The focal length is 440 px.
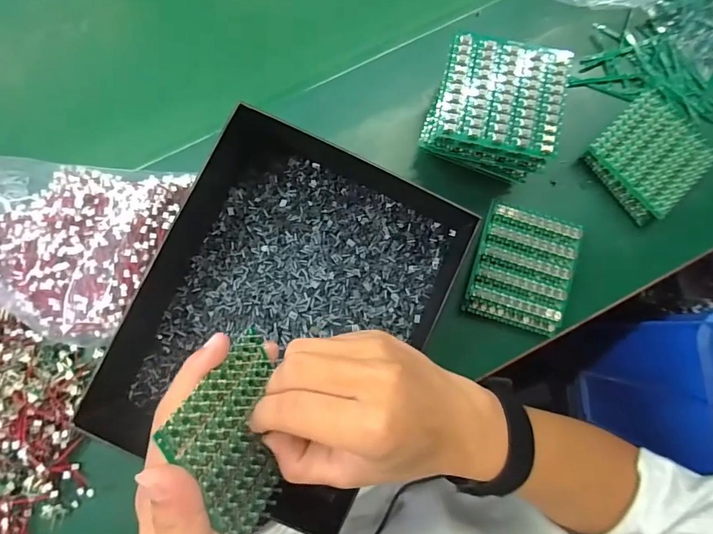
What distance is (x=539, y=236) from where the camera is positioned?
363 mm

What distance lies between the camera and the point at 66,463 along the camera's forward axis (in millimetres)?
362

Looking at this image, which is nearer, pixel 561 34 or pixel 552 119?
pixel 552 119

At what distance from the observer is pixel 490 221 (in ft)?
1.194

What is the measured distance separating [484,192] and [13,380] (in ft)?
1.345

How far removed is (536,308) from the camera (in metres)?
0.357

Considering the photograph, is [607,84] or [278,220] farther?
[607,84]

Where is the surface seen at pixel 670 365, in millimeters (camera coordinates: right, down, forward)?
(383, 120, 518)

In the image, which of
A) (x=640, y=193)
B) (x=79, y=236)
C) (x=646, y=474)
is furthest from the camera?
(x=640, y=193)

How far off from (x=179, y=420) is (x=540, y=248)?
296 mm

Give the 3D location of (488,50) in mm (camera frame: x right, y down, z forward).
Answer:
(97, -159, 315)

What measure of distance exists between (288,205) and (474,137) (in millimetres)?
147

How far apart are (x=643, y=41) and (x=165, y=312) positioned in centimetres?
48.9

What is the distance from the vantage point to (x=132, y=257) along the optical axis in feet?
1.099

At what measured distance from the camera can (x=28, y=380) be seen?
0.353m

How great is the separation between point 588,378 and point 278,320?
24.35 inches

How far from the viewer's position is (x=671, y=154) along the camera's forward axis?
37.1 cm

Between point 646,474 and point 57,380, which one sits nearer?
point 646,474

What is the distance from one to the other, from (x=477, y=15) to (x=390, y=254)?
255 millimetres

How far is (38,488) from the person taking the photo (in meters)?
0.357

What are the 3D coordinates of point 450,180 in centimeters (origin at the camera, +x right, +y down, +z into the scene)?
(8.6, -7.9, 39.7)

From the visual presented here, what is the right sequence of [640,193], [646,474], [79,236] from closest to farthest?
[646,474], [79,236], [640,193]

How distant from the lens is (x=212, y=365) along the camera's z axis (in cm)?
22.6
